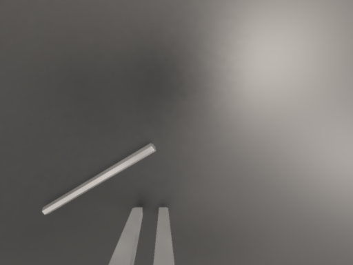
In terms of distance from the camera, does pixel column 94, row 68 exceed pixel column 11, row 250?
no
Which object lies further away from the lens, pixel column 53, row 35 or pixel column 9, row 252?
pixel column 9, row 252
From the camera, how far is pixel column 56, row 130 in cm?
around 9.0 centimetres
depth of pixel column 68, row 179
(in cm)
around 9.6 centimetres
